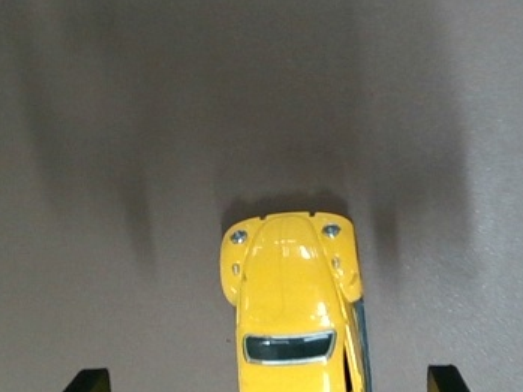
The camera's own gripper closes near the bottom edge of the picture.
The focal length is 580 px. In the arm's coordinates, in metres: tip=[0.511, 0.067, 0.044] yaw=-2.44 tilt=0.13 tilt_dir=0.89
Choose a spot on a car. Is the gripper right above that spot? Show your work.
Car: pixel (297, 350)
Spot straight below the gripper: (271, 377)
Offset right in the picture ≈ 0.008 m
Offset up in the picture ≈ 0.009 m
Picture right, in the arm's axes = (cos(yaw), sin(yaw)) = (cos(-2.44), sin(-2.44)) = (-0.764, -0.645)
Picture up, in the arm's axes = (-sin(yaw), cos(yaw)) = (0.645, -0.764)
Move = offset right × picture right + offset up × picture up = 0.008 × (-0.764, -0.645) + 0.009 × (0.645, -0.764) = (0.000, -0.012) m
New position = tip + move = (0.511, 0.067) + (0.000, -0.012) = (0.511, 0.055) m
Length of the move = √(0.000² + (-0.012)²) = 0.012 m
Lined up (within 0.02 m)? 0.012 < 0.02, so yes
